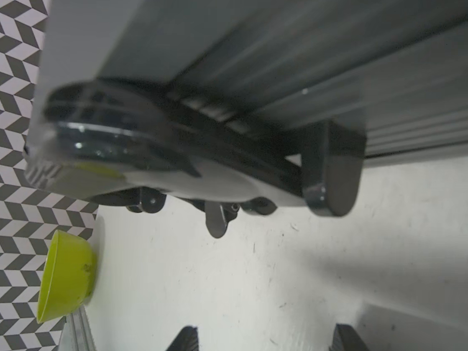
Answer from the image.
Query: Say how far the tool tip is from the lime bowl at (x=67, y=275).
Result: 35.2 centimetres
